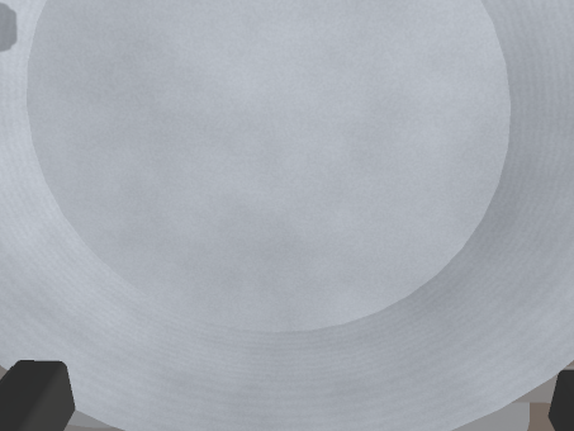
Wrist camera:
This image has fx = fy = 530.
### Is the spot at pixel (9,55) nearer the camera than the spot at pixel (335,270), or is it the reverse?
The spot at pixel (9,55)

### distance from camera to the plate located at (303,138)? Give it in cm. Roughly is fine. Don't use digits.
Fifteen centimetres

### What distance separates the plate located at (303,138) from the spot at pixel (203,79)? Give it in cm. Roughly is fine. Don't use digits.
Three centimetres

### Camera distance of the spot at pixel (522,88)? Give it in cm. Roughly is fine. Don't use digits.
Fourteen centimetres

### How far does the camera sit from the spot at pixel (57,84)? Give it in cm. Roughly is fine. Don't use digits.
Fifteen centimetres

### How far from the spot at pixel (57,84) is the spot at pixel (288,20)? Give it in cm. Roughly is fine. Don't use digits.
Seven centimetres

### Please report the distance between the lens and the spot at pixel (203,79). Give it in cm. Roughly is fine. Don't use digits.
Fifteen centimetres

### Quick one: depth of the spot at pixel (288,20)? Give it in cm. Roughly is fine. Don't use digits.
Fourteen centimetres

